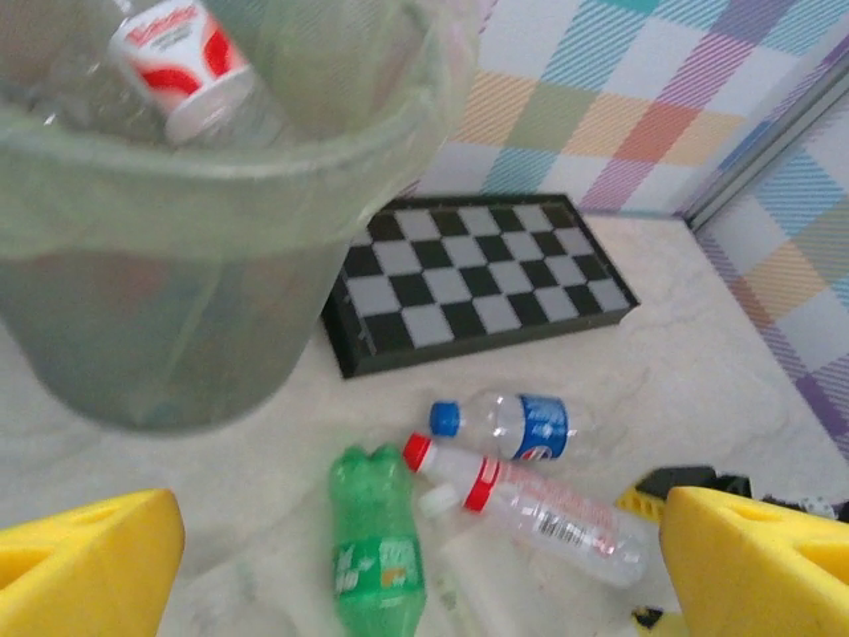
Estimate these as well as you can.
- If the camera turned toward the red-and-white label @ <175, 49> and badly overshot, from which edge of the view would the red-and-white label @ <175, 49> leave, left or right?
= right
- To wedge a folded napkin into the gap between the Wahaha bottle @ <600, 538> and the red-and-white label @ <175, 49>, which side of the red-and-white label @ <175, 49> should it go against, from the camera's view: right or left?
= right
